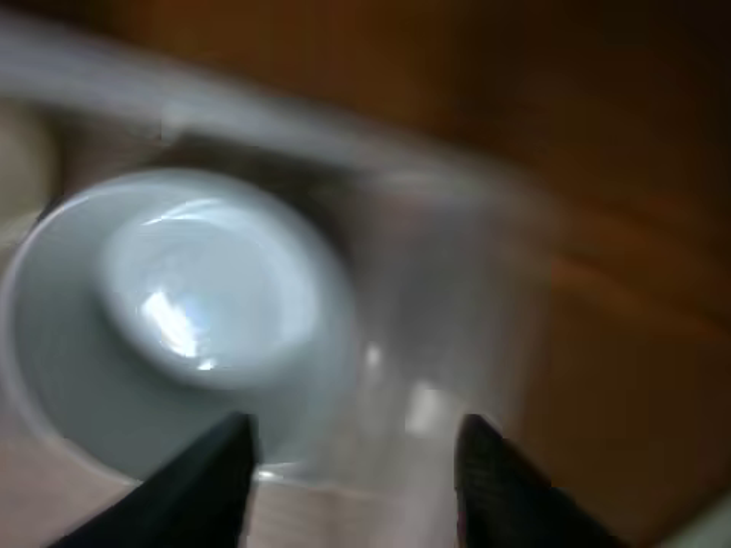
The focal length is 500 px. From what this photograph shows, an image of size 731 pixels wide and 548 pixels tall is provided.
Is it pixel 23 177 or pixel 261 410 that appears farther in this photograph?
pixel 261 410

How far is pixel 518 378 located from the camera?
24.7 centimetres

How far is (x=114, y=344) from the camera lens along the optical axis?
229 mm

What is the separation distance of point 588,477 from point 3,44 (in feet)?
1.117

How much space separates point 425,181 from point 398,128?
26mm

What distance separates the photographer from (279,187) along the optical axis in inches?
8.57

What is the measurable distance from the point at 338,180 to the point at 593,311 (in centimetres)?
13.7

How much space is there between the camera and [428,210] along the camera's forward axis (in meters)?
0.225

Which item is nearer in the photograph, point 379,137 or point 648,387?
point 379,137

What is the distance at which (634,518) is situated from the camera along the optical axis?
0.271 m

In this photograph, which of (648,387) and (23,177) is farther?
(648,387)

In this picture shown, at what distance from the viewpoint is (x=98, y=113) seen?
0.205 m

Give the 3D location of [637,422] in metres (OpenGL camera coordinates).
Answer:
(0.140, -0.076, -0.257)

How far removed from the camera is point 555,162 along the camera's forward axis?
0.223 meters

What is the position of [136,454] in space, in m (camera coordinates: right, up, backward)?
(-0.114, -0.090, -0.242)

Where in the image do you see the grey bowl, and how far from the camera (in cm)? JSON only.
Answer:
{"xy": [174, 320], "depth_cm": 22.8}

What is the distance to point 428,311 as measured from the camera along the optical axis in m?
0.236

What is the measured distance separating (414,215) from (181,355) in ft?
0.419
